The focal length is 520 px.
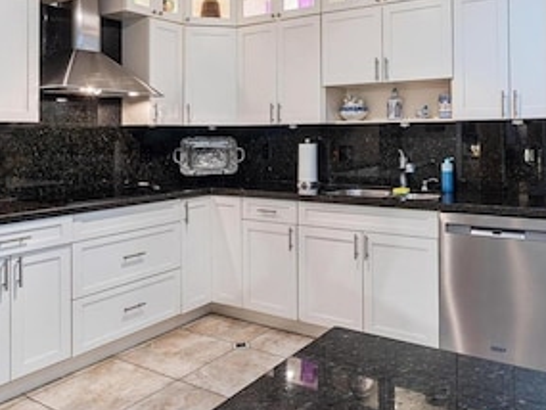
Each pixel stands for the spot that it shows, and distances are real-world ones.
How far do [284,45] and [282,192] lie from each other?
1.10 meters

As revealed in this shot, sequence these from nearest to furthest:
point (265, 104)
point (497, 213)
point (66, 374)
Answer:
1. point (497, 213)
2. point (66, 374)
3. point (265, 104)

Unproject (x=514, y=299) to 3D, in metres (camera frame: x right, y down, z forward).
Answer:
(1.23, 0.47, 2.66)

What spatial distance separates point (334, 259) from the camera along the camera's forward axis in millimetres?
3336

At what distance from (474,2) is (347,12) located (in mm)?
857

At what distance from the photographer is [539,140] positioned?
3.06 m

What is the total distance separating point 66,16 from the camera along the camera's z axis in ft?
11.4

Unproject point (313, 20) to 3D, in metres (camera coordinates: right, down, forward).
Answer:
(0.29, -1.32, 3.54)

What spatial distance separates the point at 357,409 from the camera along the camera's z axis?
0.88 metres

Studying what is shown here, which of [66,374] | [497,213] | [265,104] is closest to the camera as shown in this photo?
[497,213]

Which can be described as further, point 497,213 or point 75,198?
point 75,198

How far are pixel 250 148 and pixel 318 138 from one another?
672mm

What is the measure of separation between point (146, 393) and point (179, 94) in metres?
2.02

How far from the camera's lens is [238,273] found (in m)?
3.81

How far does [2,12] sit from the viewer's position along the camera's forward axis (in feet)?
9.58

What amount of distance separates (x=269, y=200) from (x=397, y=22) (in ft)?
4.76

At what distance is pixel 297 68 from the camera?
367 centimetres

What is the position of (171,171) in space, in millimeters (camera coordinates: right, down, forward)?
(-815, -306, 4386)

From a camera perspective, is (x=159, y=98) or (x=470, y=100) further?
(x=159, y=98)

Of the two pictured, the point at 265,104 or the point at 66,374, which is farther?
the point at 265,104

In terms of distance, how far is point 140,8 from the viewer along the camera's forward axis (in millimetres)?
3604

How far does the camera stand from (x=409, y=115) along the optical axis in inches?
139

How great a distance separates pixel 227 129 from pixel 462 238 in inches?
92.0
